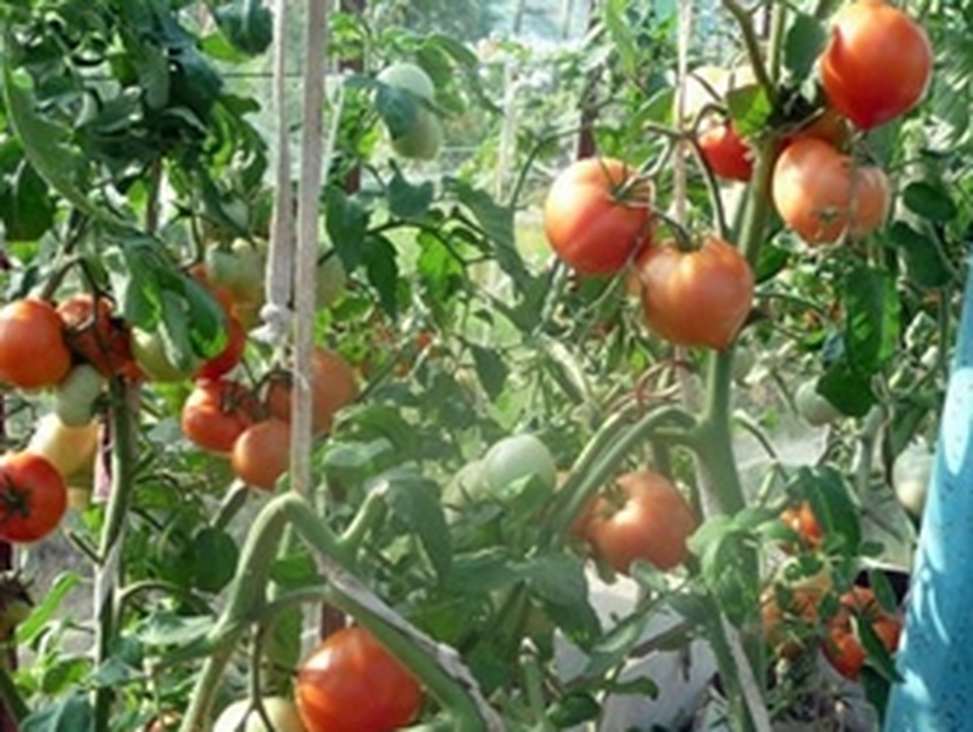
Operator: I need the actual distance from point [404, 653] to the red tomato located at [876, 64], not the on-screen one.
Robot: 15.0 inches
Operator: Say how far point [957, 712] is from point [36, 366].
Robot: 20.8 inches
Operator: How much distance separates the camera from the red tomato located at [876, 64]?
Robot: 41.7 inches
